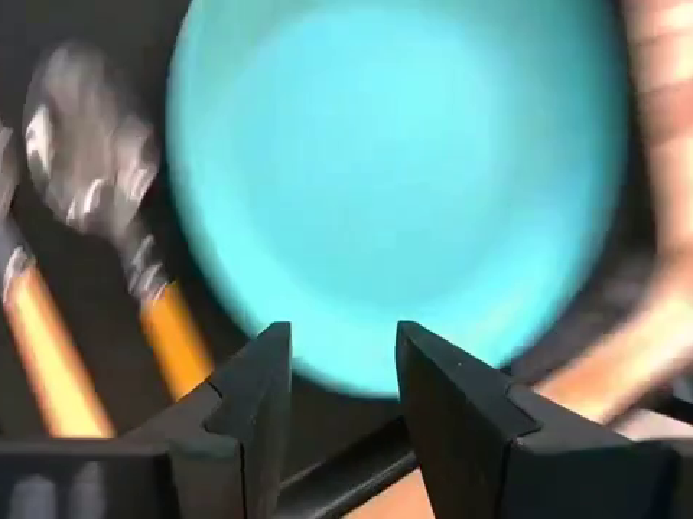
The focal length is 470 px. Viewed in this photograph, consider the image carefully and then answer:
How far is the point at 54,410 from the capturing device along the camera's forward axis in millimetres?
183

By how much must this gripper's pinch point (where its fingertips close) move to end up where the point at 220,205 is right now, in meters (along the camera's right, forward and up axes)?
(-0.056, 0.092, 0.044)

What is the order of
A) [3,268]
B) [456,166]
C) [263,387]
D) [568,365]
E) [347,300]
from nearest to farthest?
[263,387], [3,268], [347,300], [456,166], [568,365]

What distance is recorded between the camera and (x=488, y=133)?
0.283m

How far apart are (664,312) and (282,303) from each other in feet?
1.129

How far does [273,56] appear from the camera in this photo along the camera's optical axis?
0.697 ft

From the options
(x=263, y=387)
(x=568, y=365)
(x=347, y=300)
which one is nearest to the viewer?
(x=263, y=387)

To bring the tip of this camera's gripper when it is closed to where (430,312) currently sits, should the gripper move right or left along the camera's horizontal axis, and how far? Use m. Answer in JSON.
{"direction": "right", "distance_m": 0.046}

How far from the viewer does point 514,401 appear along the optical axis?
71 mm

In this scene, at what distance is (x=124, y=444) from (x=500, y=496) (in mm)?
51

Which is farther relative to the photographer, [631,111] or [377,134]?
[631,111]

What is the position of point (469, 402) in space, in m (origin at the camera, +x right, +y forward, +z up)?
(0.018, 0.071, -0.021)

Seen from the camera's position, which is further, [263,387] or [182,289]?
[182,289]

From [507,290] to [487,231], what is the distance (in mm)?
37

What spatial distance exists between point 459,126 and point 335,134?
80 millimetres

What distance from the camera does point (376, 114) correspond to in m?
0.245

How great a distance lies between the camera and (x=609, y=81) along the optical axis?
31.8cm

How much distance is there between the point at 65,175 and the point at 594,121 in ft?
1.000

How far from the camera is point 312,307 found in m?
0.227

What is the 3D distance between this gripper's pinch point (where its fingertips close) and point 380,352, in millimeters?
130

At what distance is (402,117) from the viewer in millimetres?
253

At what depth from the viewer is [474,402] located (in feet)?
0.230

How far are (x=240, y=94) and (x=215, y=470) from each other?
18.9 cm

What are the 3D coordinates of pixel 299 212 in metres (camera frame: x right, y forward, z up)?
(-0.023, 0.229, 0.023)

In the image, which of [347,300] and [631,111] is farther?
[631,111]

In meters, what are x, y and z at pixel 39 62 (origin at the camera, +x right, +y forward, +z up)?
(-0.119, 0.171, 0.077)

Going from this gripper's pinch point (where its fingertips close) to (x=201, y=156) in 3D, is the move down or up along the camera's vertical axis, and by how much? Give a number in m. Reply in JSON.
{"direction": "up", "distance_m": 0.064}
